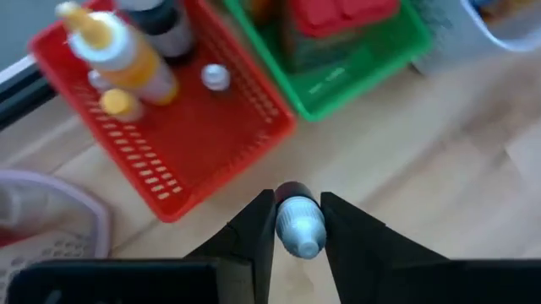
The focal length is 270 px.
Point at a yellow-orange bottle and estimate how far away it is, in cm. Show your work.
Location: (107, 43)
Edges: (99, 72), (134, 30)
Size in pixels = sqrt((134 - 99)^2 + (72 - 30)^2) = 55 px
Actual size: about 3.1 cm
Depth = focal length * actual size / size in pixels = 270 * 3.1 / 55 = 15.2 cm
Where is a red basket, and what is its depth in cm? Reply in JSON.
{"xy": [179, 152], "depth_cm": 23.6}
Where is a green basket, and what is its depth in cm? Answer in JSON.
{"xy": [318, 89], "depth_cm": 24.8}
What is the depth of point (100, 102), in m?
0.207
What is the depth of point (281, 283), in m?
0.241
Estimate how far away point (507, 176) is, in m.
0.259
